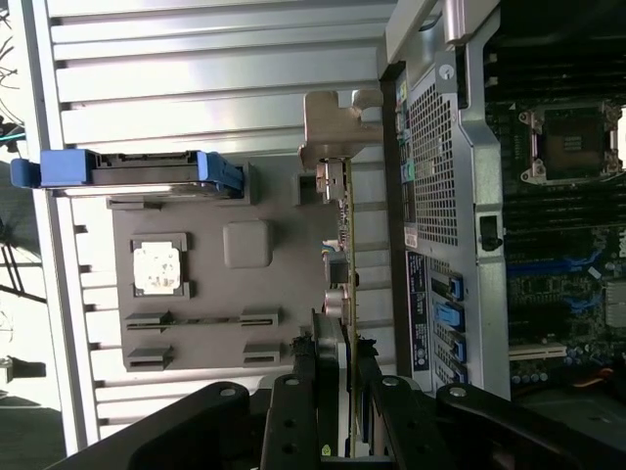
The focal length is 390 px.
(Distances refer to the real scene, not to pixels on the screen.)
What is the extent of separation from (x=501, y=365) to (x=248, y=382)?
25.8cm

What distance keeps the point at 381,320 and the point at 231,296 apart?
0.503 feet

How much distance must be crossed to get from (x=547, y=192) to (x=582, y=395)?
0.637 feet

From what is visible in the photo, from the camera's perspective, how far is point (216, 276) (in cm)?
37.9

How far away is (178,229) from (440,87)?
0.875ft

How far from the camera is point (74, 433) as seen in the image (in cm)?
39.5

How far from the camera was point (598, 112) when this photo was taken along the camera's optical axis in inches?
14.12

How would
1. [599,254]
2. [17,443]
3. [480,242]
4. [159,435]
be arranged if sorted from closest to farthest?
1. [159,435]
2. [480,242]
3. [599,254]
4. [17,443]

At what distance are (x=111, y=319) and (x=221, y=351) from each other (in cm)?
11.7

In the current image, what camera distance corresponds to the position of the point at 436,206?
10.91 inches

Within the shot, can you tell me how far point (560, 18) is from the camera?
310 millimetres

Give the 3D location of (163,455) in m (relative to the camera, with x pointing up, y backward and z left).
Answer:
(-0.048, -0.084, 0.033)

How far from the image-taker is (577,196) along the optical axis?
1.197 feet

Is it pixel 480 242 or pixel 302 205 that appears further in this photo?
pixel 302 205

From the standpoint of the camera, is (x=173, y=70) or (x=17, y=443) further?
(x=17, y=443)

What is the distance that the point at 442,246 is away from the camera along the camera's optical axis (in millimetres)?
272

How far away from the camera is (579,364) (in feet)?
1.222

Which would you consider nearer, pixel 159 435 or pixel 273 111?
pixel 159 435

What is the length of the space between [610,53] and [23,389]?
5.442 ft

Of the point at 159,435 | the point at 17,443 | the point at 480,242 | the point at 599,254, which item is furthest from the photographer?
the point at 17,443

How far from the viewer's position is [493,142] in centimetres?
21.5

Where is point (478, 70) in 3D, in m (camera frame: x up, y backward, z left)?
(0.100, -0.226, -0.099)

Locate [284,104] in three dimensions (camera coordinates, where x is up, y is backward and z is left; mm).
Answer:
(132, -375, 27)
